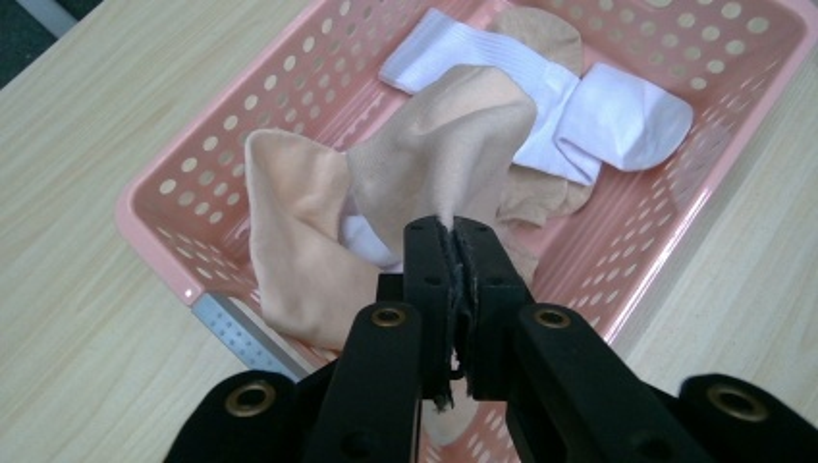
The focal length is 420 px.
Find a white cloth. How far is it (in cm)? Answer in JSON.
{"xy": [626, 120], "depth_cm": 26.9}
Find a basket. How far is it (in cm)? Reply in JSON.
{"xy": [720, 51], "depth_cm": 24.0}
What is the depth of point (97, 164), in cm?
29.3
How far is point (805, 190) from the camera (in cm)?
26.5
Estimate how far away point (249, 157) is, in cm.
19.9
